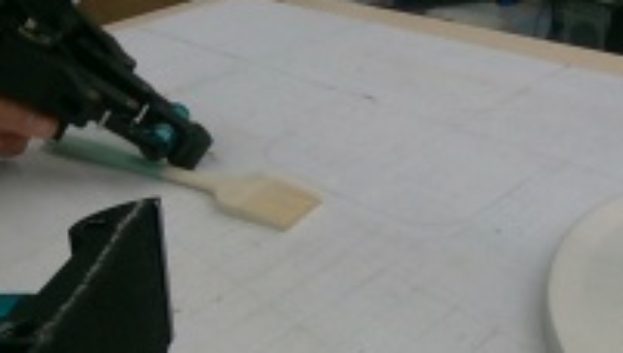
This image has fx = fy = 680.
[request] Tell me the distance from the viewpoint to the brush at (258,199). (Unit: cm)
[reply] 35.0 cm
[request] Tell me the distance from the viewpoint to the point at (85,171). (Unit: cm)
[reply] 39.8 cm
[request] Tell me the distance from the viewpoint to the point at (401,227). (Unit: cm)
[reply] 31.5 cm
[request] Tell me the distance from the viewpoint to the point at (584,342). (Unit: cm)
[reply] 22.1 cm
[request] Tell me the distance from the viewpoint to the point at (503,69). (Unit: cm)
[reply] 48.0 cm
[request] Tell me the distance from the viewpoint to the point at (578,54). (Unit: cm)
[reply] 49.6 cm
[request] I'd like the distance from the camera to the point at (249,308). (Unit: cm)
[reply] 27.4 cm
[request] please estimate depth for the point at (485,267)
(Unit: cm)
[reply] 28.2 cm
